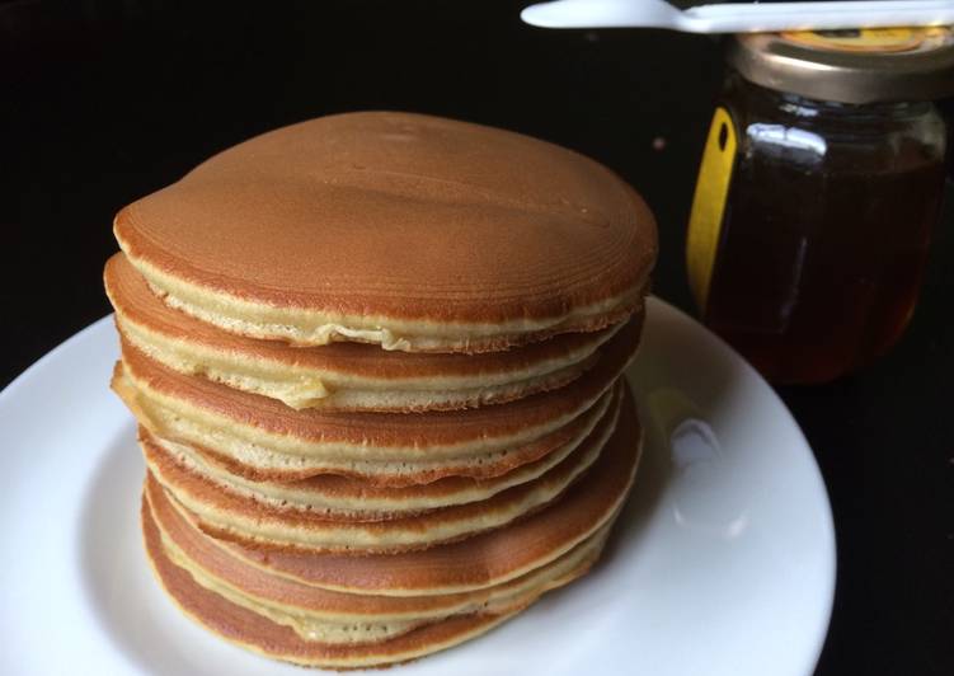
I need the actual distance from the pancake located at [396, 238] to the stack of pancakes located at [380, 380], not the on-screen one.
=> Somewhere around 3.2 cm.
When you look at this picture and think about how far things are from the camera, which would you say is nearer, the yellow label strip on jar located at [709, 203] or the stack of pancakes located at [380, 380]?
=> The stack of pancakes is closer.
how far away is the pancake located at [396, 238] from the camera in this shot
=> Close to 31.0 cm.
